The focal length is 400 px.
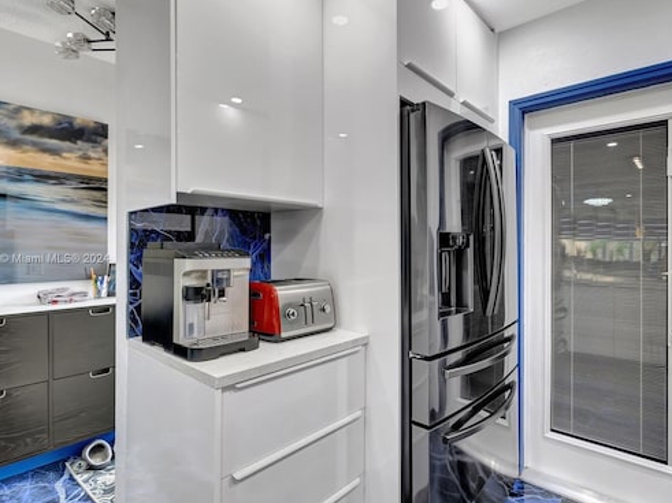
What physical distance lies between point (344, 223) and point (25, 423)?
220 centimetres

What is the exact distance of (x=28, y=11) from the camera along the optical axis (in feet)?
8.21

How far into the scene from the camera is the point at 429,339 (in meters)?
1.47

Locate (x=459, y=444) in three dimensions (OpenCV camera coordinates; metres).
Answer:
(0.51, 0.79, 1.57)

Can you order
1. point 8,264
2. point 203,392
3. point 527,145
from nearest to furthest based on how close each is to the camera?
point 203,392
point 527,145
point 8,264

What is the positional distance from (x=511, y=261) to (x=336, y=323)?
3.01 feet

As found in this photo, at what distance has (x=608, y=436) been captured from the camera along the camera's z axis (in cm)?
191

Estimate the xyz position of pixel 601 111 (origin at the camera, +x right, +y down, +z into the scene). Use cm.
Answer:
(137, -72, 195)

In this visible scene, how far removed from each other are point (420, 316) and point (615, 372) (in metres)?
1.25

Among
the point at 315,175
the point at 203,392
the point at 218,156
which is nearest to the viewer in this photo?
the point at 203,392

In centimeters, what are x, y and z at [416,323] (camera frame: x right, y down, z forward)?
(31, 27, 147)

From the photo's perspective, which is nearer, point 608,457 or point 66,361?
point 608,457

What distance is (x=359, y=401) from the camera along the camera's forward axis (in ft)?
5.16

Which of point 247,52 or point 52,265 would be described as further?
point 52,265

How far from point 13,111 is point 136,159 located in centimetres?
177

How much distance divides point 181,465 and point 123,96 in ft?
4.50

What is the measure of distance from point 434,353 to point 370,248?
1.58 feet

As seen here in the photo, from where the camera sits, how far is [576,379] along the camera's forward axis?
2034mm

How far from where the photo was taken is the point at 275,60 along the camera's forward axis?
1.59 m

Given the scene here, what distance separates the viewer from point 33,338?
2429 mm

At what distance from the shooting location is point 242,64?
1.48 meters

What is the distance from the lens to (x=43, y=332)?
2460mm

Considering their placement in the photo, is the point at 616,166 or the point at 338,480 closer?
the point at 338,480
